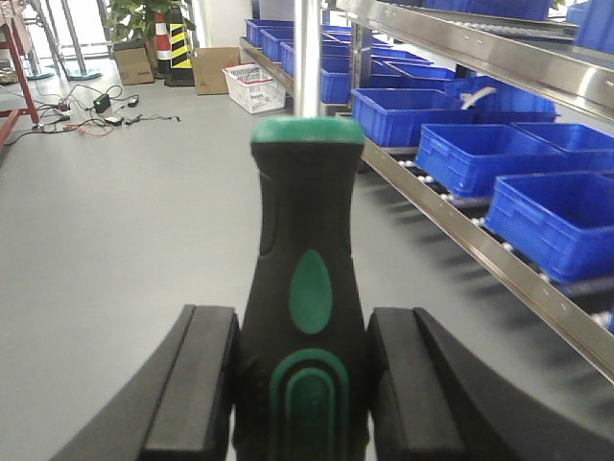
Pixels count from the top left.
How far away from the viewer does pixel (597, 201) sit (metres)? Its depth is about 1.552 m.
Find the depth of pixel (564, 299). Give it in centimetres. About 118.3 cm.
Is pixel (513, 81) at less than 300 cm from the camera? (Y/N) Y
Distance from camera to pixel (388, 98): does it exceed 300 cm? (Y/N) N
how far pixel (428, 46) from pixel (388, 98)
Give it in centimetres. ~79.1 cm
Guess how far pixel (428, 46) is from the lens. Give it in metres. 1.450 m.
